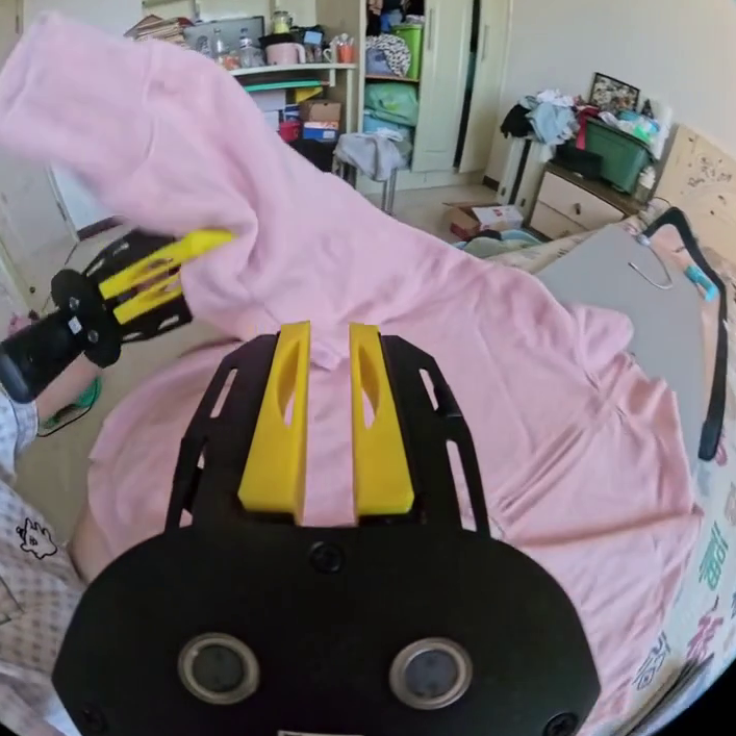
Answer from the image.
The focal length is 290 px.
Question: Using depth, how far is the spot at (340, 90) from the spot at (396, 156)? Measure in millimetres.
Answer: Roughly 933 millimetres.

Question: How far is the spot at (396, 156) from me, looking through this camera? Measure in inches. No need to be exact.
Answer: Roughly 50 inches.

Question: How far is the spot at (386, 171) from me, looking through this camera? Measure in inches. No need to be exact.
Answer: Its depth is about 50 inches.

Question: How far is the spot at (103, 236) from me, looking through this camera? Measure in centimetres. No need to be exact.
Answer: Its depth is about 171 centimetres.

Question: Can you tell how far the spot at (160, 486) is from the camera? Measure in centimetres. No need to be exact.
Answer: Close to 25 centimetres.

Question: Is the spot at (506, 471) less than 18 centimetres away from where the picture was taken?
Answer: No.

